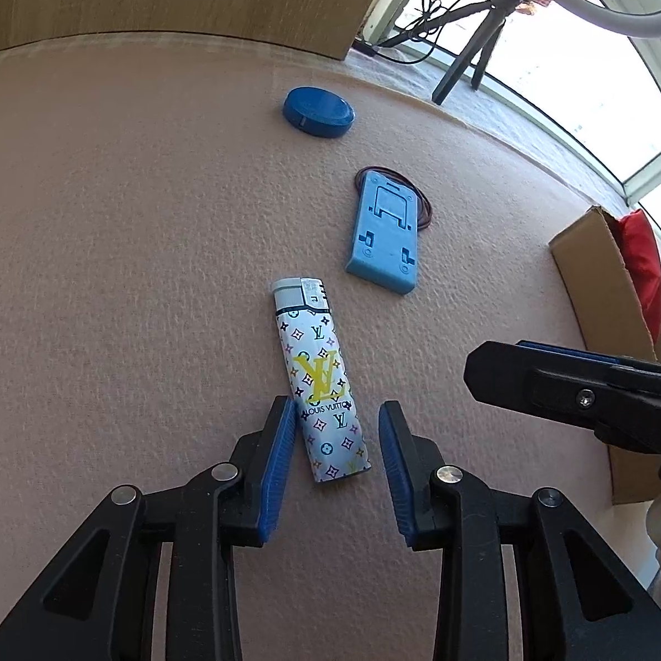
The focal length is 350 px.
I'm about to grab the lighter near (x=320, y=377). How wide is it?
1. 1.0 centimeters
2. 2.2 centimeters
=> 2
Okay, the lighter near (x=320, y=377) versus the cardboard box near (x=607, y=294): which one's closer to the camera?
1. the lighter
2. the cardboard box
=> 1
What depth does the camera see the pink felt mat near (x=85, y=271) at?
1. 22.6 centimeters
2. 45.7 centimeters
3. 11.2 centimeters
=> 3
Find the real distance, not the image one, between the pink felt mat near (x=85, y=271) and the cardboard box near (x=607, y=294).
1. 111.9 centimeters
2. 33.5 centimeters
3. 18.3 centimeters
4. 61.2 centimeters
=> 2
